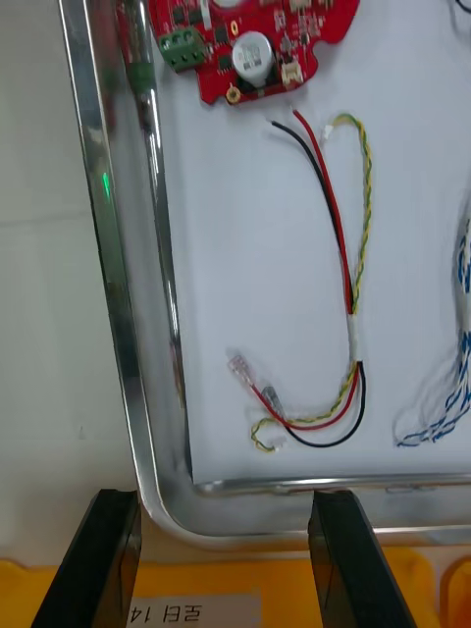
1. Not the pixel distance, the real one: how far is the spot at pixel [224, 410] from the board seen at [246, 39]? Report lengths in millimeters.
170 millimeters
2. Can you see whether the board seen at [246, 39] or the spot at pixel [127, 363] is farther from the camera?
the spot at pixel [127, 363]
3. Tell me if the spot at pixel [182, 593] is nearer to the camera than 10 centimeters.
no
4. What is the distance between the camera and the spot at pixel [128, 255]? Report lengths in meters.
0.168 meters
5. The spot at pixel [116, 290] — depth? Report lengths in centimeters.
16.8 centimeters
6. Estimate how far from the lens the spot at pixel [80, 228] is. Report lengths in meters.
0.194 meters
